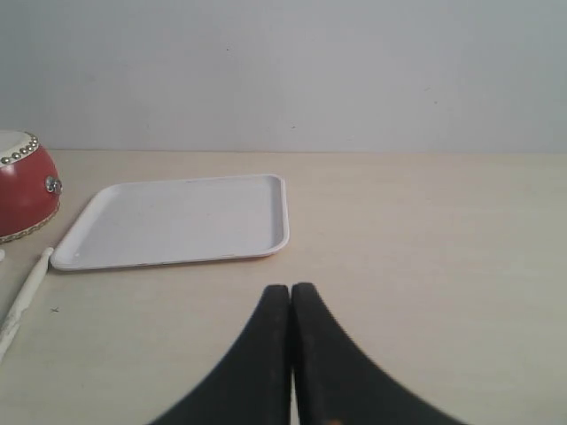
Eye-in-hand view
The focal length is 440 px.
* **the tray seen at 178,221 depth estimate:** 54.8 centimetres
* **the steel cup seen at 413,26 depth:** can't see any steel cup
